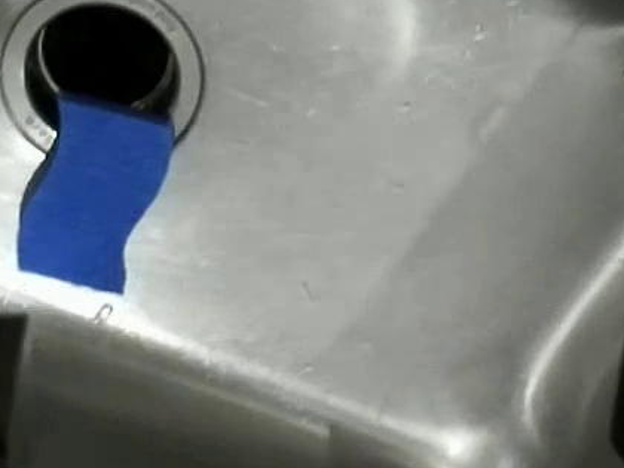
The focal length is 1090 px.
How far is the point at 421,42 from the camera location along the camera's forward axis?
0.624 metres

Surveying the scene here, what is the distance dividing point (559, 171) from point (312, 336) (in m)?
0.182

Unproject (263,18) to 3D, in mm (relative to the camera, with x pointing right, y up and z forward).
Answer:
(-28, 119, 609)

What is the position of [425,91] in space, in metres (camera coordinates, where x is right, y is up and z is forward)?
(0.062, 0.081, 0.642)

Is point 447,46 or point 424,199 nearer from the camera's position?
point 447,46

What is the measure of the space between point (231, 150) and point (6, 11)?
0.510ft

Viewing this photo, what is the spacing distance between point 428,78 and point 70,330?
0.885 ft

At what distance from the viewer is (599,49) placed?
2.072 feet

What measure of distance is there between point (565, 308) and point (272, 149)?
8.50 inches

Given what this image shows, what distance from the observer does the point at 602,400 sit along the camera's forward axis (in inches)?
28.14

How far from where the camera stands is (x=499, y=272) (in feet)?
2.335

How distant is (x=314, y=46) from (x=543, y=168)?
0.156 meters

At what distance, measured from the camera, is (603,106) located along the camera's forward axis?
0.651m

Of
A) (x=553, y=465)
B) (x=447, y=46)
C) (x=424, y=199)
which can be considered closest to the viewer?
(x=447, y=46)

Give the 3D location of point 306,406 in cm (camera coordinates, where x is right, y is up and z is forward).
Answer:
(-0.5, -11.6, 74.5)

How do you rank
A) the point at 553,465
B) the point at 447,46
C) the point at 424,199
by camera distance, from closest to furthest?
the point at 447,46 < the point at 424,199 < the point at 553,465

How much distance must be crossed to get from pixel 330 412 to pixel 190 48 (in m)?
0.275

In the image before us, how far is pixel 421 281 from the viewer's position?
0.711 metres

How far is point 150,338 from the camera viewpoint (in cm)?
70.6

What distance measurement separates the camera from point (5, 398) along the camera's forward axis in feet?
0.417

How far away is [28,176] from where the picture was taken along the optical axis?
25.37 inches

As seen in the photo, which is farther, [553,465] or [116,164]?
[553,465]
